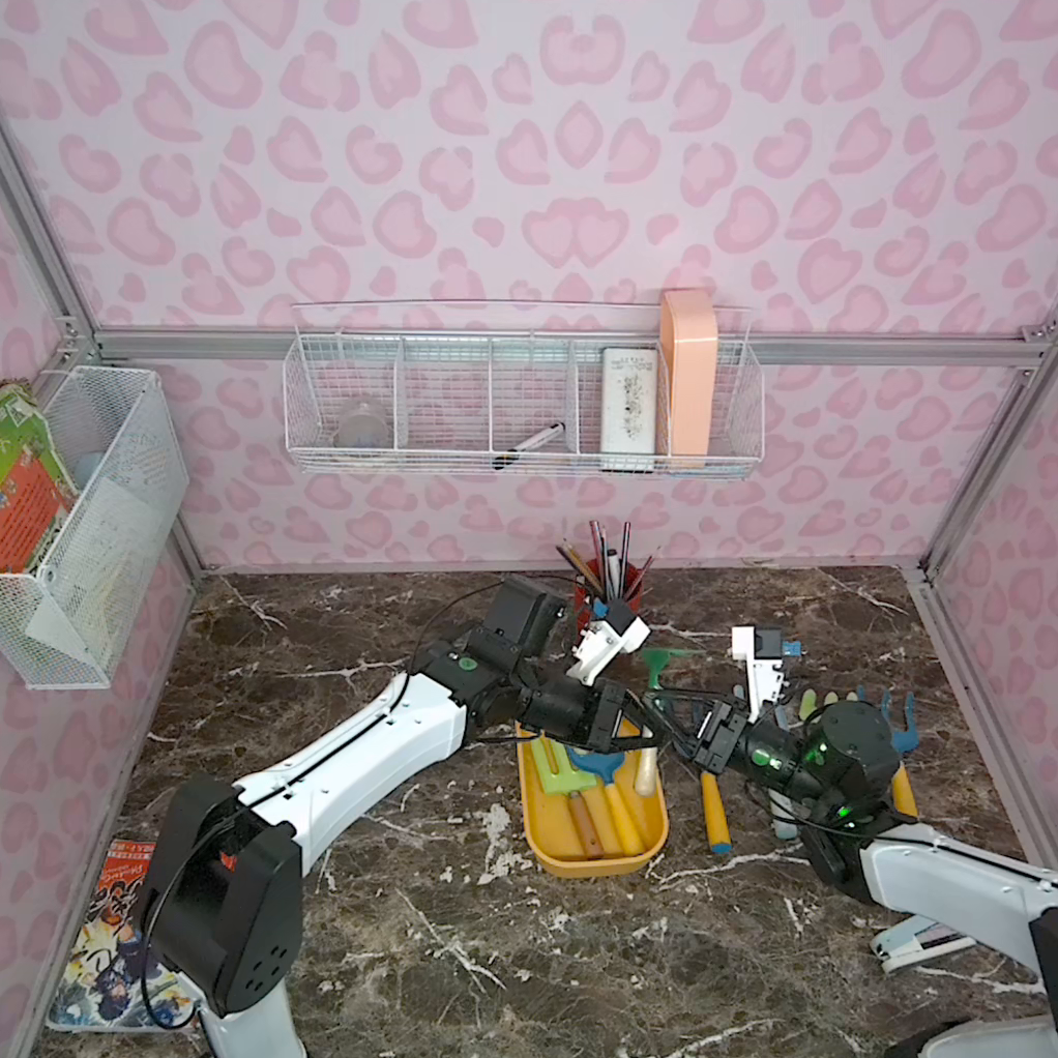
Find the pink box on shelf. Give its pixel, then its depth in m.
(687, 314), 0.836 m
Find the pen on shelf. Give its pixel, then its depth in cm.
(555, 431), 100.7 cm
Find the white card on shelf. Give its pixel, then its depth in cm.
(630, 377), 93.7 cm
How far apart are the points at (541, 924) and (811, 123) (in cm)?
91.2
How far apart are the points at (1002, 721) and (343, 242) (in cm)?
107.5
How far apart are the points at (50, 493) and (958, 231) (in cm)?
105.0
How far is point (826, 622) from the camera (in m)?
1.16
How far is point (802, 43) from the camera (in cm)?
76.2
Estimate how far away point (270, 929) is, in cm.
46.9
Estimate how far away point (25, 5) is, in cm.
72.3
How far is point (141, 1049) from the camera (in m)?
0.80
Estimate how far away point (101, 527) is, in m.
0.88
